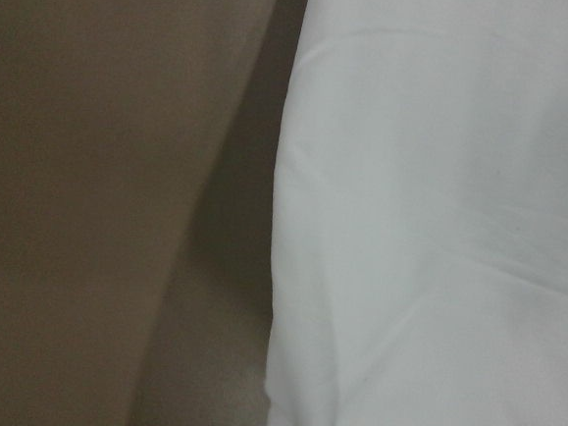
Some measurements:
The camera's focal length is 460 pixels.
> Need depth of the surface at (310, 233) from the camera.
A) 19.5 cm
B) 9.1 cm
A
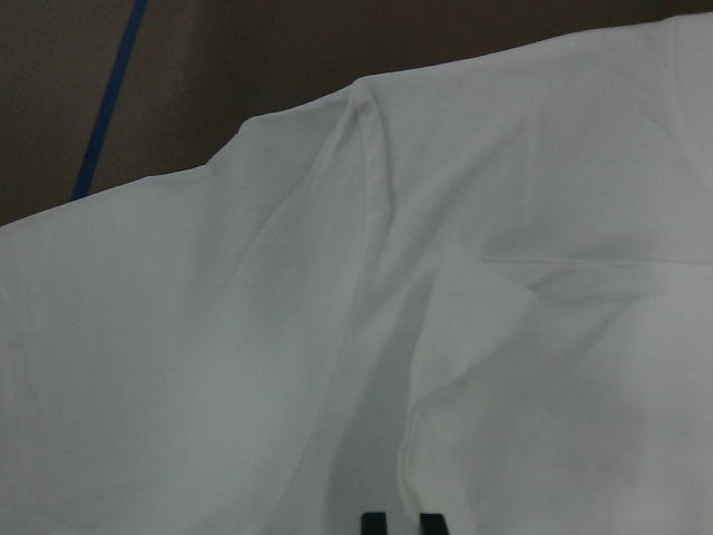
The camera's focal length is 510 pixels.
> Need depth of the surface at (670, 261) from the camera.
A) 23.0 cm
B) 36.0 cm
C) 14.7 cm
A
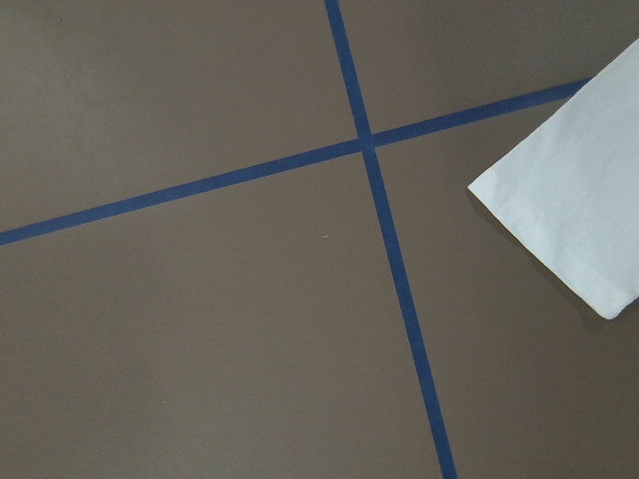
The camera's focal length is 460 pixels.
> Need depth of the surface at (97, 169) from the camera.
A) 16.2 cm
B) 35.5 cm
B
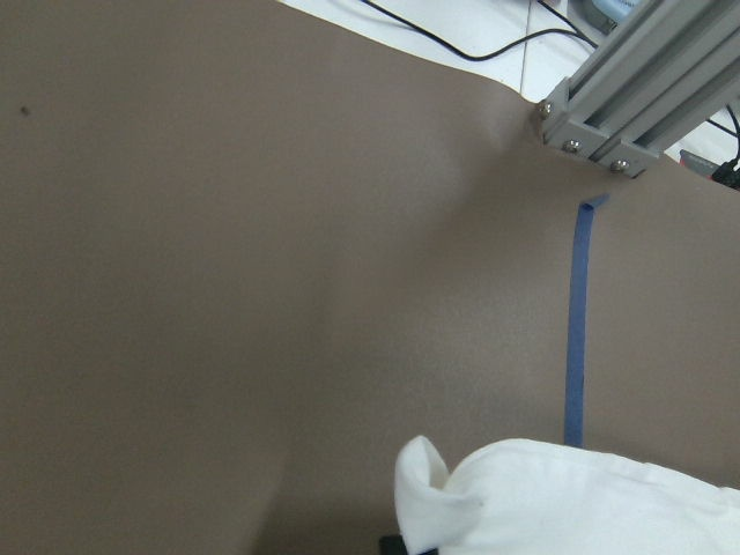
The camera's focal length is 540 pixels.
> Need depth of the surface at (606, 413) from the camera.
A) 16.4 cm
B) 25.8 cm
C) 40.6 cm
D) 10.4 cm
B
